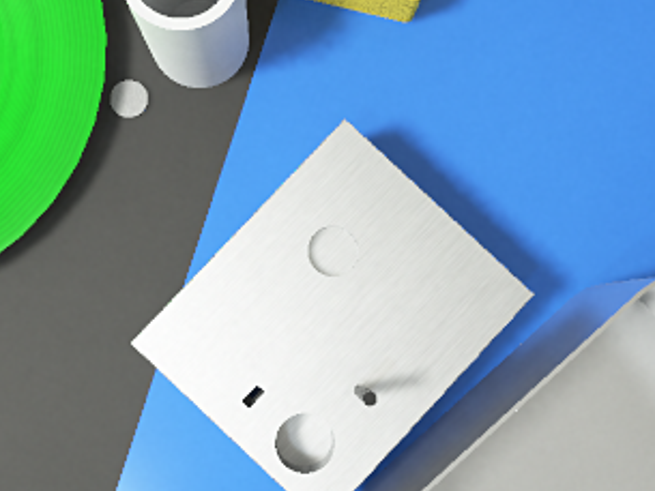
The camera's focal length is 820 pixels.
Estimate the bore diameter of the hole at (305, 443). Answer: Approx. 26 mm
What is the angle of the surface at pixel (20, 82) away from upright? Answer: Approx. 72 degrees
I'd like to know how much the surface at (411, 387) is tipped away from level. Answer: Approx. 0 degrees
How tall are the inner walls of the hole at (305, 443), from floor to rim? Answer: Approx. 18 mm
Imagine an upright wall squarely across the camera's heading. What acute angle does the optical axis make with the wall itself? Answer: Approx. 7 degrees
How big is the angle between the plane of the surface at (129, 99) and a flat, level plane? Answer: Approx. 0 degrees
